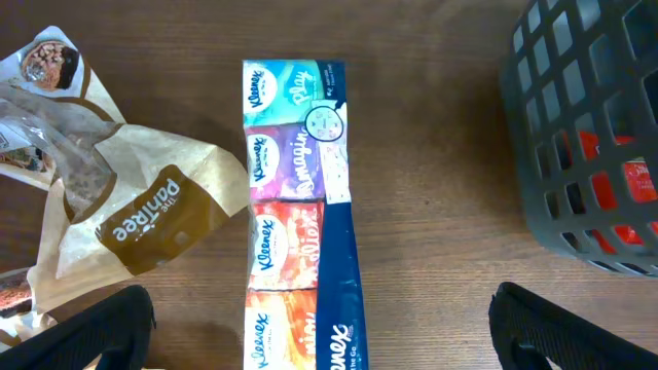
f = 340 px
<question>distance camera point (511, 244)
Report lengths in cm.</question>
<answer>roughly 27.4 cm</answer>
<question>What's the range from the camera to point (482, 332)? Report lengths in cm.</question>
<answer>roughly 25.5 cm</answer>
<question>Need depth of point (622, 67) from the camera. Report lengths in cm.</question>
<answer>roughly 16.4 cm</answer>
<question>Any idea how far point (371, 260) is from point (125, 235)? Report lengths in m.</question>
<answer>roughly 0.175 m</answer>
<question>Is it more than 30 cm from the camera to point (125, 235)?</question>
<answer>nope</answer>
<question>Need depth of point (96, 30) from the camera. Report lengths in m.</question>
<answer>roughly 0.306 m</answer>
